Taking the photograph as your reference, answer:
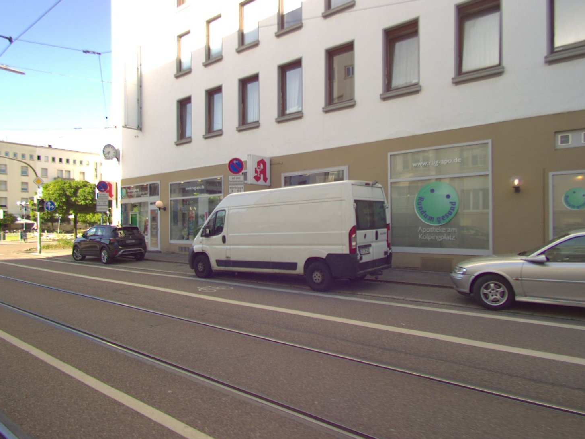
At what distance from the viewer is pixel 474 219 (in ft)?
36.6

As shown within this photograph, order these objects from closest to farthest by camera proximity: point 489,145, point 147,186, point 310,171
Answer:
point 489,145
point 310,171
point 147,186

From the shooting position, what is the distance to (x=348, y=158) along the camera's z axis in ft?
43.8

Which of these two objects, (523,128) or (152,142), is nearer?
(523,128)

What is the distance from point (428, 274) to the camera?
452 inches

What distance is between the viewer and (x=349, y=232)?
28.8 feet

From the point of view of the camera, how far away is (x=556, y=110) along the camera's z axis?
10.1m

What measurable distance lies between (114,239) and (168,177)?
473cm

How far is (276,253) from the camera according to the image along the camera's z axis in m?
9.92

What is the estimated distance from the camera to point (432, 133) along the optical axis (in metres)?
11.8

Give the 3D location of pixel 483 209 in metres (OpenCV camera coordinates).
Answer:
(5.04, -0.26, 11.03)

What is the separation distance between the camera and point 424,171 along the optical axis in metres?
12.0

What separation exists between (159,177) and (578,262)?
1744 centimetres

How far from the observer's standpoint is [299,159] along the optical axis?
47.9 ft

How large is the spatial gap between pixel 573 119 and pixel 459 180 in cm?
277

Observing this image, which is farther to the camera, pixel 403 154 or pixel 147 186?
pixel 147 186

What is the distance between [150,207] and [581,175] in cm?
1985

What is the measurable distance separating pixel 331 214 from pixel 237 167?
618 cm

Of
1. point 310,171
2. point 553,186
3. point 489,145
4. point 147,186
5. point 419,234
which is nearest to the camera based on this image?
point 553,186

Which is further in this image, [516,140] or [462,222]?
[462,222]

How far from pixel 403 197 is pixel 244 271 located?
530 centimetres

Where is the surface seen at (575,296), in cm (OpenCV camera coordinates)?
(445, 118, 671)

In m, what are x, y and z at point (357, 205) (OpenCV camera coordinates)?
(1.39, -0.29, 8.84)
